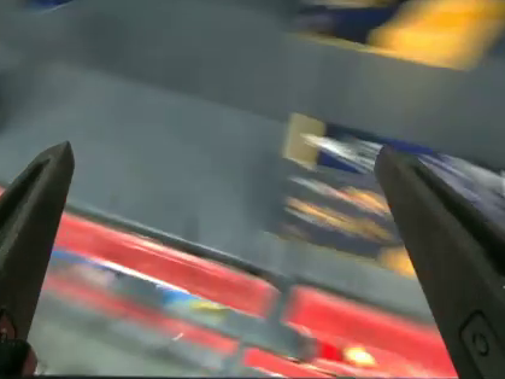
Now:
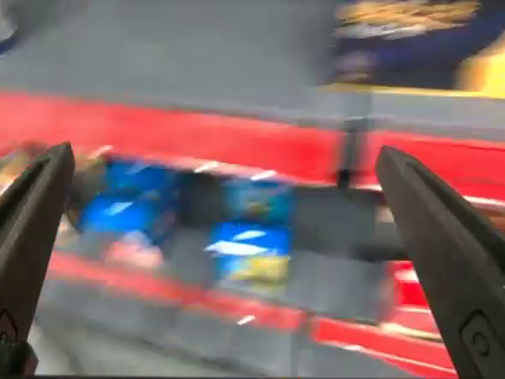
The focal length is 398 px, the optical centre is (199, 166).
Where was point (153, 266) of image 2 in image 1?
[106, 284]
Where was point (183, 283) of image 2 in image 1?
[132, 302]
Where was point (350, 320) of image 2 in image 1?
[276, 353]
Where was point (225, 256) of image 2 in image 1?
[173, 291]
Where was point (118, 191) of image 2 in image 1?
hidden
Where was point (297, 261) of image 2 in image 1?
hidden
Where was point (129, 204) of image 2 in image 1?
hidden
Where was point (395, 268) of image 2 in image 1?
hidden
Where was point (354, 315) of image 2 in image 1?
[281, 349]
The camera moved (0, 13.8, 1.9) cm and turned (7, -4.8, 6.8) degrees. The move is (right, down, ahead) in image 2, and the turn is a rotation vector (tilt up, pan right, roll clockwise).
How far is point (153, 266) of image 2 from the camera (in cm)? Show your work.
In image 1: (106, 284)
Lens distortion: small
Corrected for the turn = (106, 284) rotated by (-7, 4.8, -6.8) degrees = (155, 346)
Shift in y = 346 − 266 = 80 px
Pixels from centre = 346 − 166 = 180 px
Depth = (focal length × move down − pixels from centre × move ahead) / shift = (398 × 13.8 − 180 × 1.9) / 80 = (5492.4 − 342) / 80 = 5150.4 / 80 = 64.4 cm
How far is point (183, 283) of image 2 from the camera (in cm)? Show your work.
In image 1: (132, 302)
Lens distortion: small
Corrected for the turn = (132, 302) rotated by (-7, 4.8, -6.8) degrees = (183, 363)
Shift in y = 363 − 283 = 80 px
Pixels from centre = 363 − 166 = 197 px
Depth = (focal length × move down − pixels from centre × move ahead) / shift = (398 × 13.8 − 197 × 1.9) / 80 = (5492.4 − 374.3) / 80 = 5118.1 / 80 = 64.0 cm
